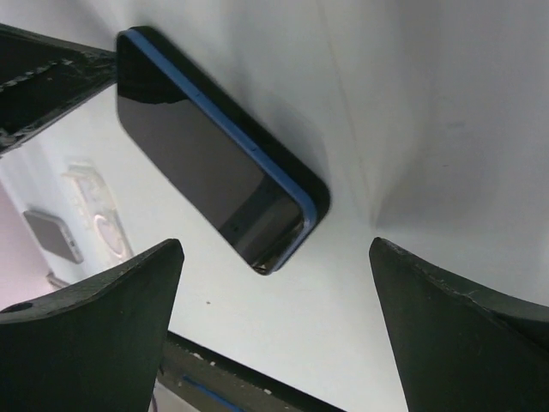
Prompt: How far ahead of your fingertips is the phone located at (224, 162), counting only the way the gripper faces?
A) 4.8 centimeters
B) 8.1 centimeters
C) 2.8 centimeters
D) 1.6 centimeters
Response: A

Prompt: Is the phone located at (224, 162) right of the gripper or left of it?
A) left
B) right
Response: A

